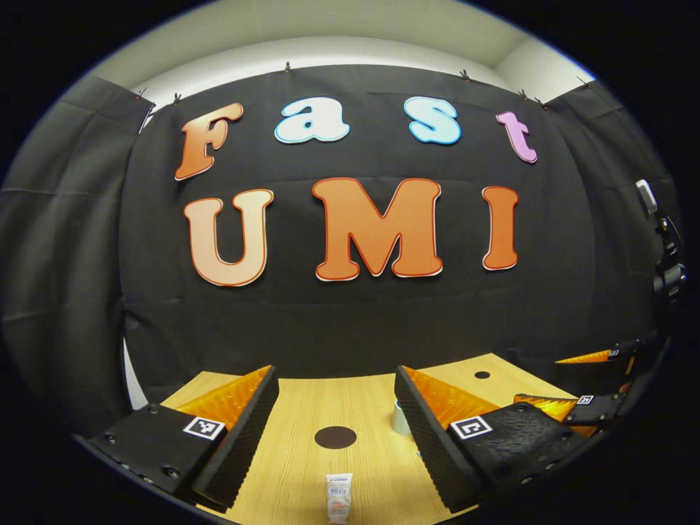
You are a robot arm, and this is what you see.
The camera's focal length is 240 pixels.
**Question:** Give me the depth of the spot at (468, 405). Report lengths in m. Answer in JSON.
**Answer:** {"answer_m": 0.084}

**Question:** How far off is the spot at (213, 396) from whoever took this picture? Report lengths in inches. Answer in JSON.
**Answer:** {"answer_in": 3.5}

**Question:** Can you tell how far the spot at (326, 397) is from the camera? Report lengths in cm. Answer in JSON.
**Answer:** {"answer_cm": 56.1}

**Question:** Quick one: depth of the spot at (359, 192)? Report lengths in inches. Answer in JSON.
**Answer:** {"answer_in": 25.1}

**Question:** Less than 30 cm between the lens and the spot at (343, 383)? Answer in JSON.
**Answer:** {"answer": false}

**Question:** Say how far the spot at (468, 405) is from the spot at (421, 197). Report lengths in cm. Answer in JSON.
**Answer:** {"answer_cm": 65.4}

